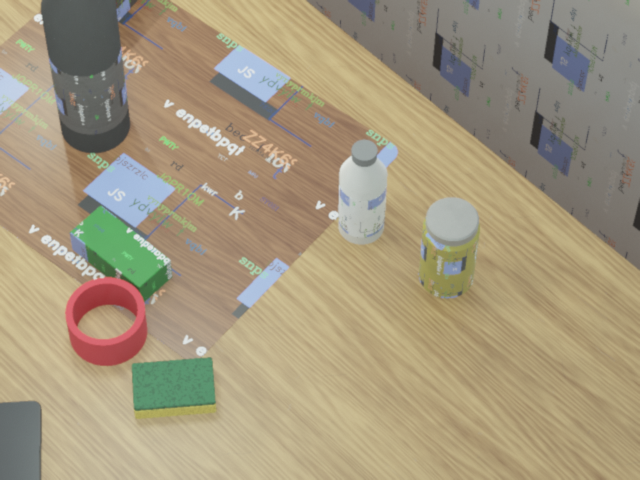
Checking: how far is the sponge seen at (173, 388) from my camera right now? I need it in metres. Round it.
About 2.2 metres.
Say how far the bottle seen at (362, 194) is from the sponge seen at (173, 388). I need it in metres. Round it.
Close to 0.3 metres.
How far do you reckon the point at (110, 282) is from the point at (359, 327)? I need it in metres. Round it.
The distance is about 0.3 metres.
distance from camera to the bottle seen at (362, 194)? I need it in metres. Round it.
Roughly 2.3 metres.
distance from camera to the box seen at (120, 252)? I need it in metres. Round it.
Estimated at 2.3 metres.
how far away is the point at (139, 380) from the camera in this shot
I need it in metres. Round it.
Maybe 2.2 metres.
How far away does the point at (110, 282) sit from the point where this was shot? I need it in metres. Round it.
It's about 2.3 metres away.
